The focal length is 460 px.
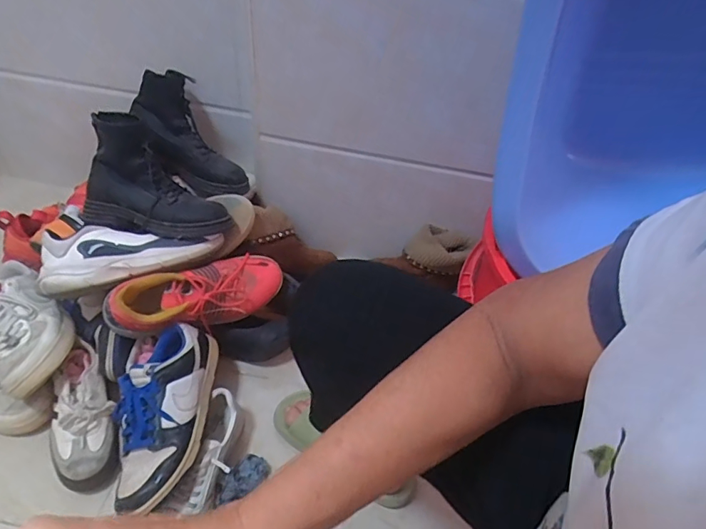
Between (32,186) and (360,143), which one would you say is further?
(32,186)

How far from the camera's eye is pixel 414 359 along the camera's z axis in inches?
12.25

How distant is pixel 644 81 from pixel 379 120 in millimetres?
446

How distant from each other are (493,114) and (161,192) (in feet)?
1.908

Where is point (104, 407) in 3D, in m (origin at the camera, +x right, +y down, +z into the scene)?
(-0.388, 0.223, 0.718)

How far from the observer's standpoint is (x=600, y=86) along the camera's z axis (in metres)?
0.739

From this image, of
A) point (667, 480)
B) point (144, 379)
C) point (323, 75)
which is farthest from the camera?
point (323, 75)

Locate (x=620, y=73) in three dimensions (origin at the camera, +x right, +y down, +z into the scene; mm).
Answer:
(422, -302, 725)

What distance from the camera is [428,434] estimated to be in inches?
11.23

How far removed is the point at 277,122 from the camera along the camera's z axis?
84.7 cm

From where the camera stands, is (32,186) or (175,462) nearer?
(175,462)

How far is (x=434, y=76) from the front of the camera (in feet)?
2.598

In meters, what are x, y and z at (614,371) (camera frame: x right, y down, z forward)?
(0.136, 0.055, 0.239)

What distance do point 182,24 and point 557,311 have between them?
0.829 meters

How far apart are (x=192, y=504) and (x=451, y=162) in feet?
2.274

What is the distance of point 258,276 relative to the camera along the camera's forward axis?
80.3cm

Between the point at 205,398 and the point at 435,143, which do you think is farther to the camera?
the point at 435,143

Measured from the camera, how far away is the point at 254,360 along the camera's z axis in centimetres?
85.4

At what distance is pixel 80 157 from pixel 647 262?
1.150 meters

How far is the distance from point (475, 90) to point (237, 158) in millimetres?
498

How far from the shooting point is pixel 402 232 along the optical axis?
1.058 m

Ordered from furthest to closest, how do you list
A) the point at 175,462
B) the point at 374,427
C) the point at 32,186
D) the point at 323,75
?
the point at 32,186 > the point at 323,75 > the point at 175,462 > the point at 374,427

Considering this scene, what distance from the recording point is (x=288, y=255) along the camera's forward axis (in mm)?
942
